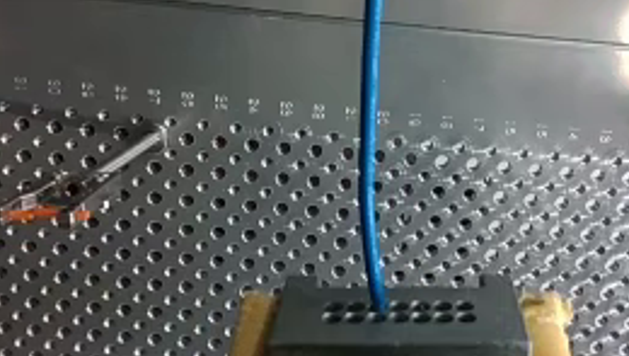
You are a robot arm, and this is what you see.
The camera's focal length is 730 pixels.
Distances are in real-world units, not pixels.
spatial distance the spot at pixel 209,78 to the spot at pixel 581,146	23.4 cm
spatial distance the spot at pixel 151,265 to the spot at pixel 18,265	8.6 cm
spatial distance the spot at pixel 581,27 to the spot at pixel 451,10	7.9 cm
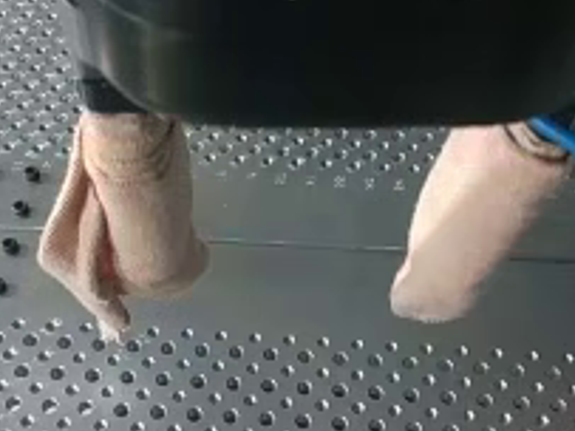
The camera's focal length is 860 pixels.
spatial distance the spot at pixel 511,287 to the spot at pixel 570,222	7.0 cm
spatial distance the spot at pixel 346,267 to the spot at pixel 43,109	25.1 cm
spatial distance the spot at pixel 55,77 to the spot at pixel 171,313	22.7 cm
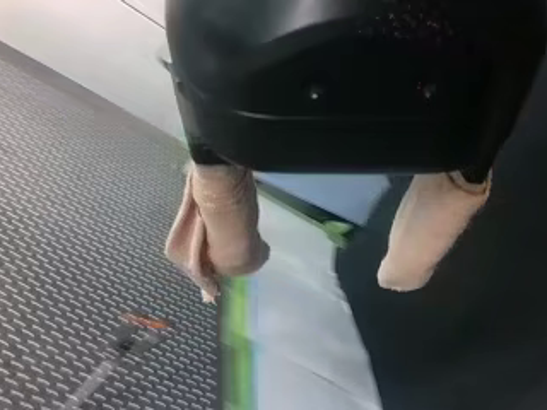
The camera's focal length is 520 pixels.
spatial distance the spot at pixel 472,376 to the spot at pixel 405,380	12.6 cm
spatial distance the spot at pixel 93,361 to the spot at pixel 517,281	61.4 cm
spatial distance the spot at pixel 318,298 to the spot at pixel 43,67	64.2 cm
